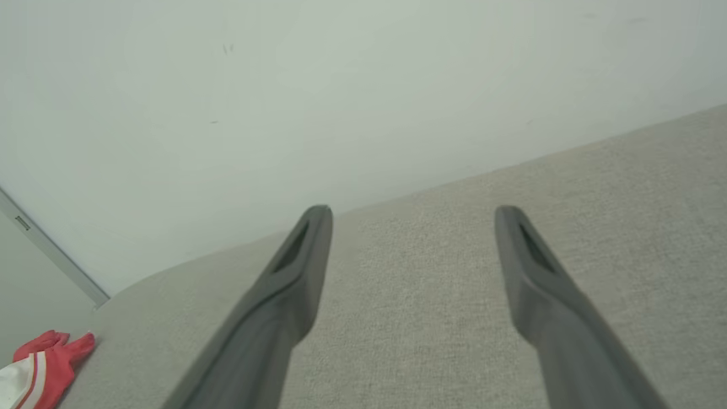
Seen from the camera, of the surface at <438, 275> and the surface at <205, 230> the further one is the surface at <205, 230>.
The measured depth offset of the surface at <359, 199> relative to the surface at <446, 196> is 0.280 m.
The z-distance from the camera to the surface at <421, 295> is 0.332 m.
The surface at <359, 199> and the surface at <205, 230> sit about 0.354 m from each other.
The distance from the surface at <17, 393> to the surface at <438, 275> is 0.477 m.
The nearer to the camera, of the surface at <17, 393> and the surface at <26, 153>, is the surface at <17, 393>.
